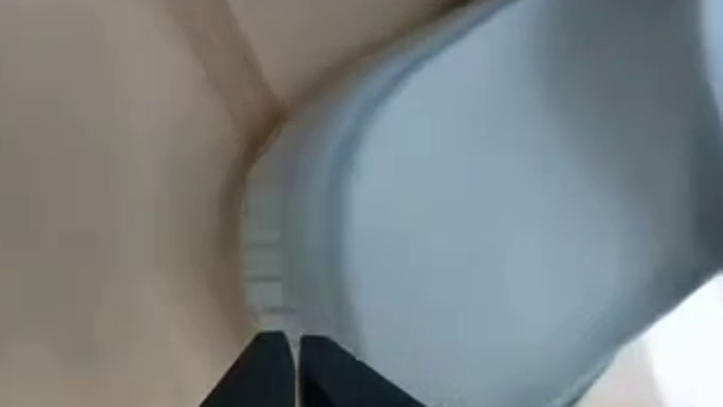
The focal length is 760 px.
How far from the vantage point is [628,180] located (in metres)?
0.170

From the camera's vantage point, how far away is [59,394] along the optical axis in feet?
0.382

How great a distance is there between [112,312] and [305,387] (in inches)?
1.91

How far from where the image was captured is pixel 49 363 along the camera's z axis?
11.6cm

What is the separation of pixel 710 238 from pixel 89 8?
13.5 centimetres

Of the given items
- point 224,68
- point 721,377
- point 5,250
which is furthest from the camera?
point 721,377

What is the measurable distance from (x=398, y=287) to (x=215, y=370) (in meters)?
0.037

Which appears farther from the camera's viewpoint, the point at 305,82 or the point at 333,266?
the point at 305,82

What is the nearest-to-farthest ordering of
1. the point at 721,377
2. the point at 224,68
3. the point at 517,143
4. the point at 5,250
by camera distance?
the point at 5,250
the point at 224,68
the point at 517,143
the point at 721,377

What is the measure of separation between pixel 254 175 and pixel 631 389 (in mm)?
142

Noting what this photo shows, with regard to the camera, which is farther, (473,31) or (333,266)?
(473,31)

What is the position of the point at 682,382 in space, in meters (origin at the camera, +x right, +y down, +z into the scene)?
(0.097, 0.055, 0.245)

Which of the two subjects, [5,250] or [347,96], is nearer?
[5,250]

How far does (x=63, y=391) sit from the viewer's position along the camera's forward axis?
11.7cm

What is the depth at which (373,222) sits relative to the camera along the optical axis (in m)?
0.136

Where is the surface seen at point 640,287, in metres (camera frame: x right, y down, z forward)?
(0.059, 0.018, 0.172)

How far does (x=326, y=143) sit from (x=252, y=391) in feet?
0.205

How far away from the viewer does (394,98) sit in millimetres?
143

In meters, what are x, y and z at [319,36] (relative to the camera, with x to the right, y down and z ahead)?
(-0.009, -0.034, 0.155)

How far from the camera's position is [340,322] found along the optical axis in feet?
0.425

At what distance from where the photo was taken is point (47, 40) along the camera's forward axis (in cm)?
12.0

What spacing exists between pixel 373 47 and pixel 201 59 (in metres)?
0.041

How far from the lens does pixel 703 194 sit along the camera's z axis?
17.2 cm
